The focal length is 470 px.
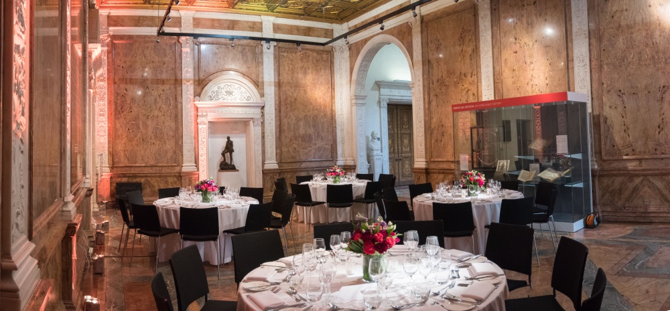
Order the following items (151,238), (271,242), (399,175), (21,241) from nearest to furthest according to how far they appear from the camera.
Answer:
(21,241)
(271,242)
(151,238)
(399,175)

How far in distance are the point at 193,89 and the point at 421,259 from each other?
1013 cm

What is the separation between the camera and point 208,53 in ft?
38.7

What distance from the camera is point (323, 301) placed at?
2.20 m

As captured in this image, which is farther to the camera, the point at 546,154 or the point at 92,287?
the point at 546,154

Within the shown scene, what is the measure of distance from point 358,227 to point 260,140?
32.2ft

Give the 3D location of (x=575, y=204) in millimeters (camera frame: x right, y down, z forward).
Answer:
(3709, 764, 7203)

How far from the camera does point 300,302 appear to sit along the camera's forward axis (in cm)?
224

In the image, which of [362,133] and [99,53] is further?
[362,133]

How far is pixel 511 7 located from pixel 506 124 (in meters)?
2.44

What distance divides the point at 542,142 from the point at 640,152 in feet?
5.34

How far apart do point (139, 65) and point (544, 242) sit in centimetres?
958

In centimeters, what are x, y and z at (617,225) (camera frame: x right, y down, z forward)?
(444, 111, 736)

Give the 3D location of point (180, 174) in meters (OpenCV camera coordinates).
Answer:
(-3.76, 0.47, 11.39)

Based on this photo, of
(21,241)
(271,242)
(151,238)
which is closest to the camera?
(21,241)

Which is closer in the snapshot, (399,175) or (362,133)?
(362,133)

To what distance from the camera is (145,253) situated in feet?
21.3

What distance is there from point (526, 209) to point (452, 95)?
5074 millimetres

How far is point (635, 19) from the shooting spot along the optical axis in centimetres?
745

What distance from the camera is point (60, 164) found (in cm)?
362

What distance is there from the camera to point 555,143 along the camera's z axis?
23.8 feet

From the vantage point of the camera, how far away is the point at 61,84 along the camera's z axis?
366 centimetres

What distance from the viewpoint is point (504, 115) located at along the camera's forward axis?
7.82m
